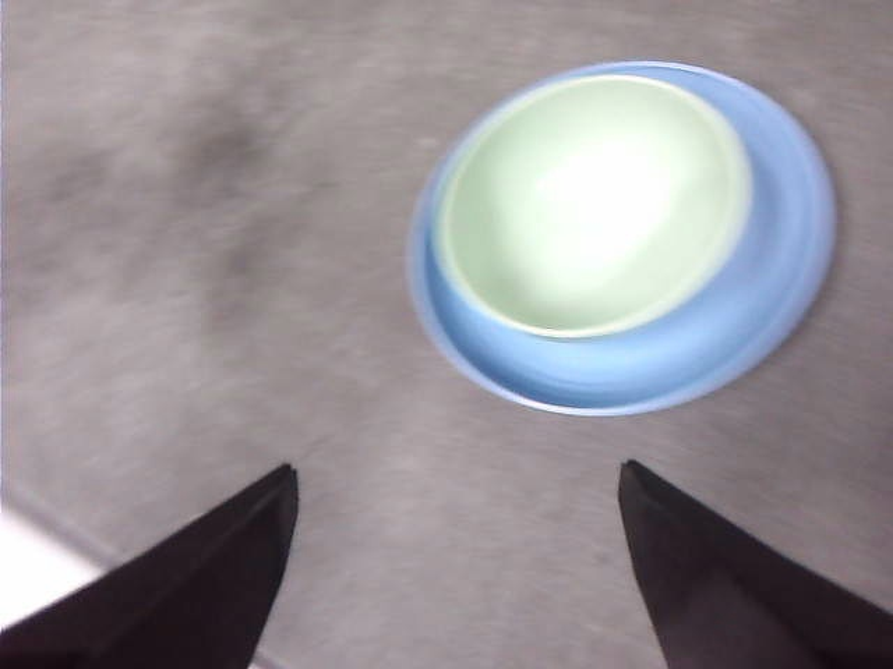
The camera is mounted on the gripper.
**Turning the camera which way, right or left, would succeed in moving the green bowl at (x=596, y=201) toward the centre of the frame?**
Right

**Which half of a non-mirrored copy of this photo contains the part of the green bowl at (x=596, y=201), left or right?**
Right

